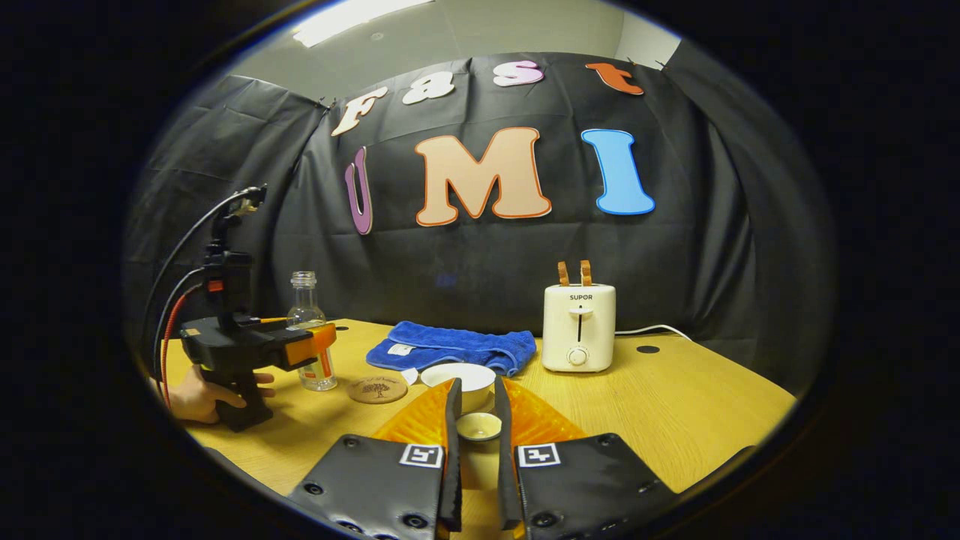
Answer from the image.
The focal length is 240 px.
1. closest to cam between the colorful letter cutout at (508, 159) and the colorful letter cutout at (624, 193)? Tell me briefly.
That's the colorful letter cutout at (624, 193).
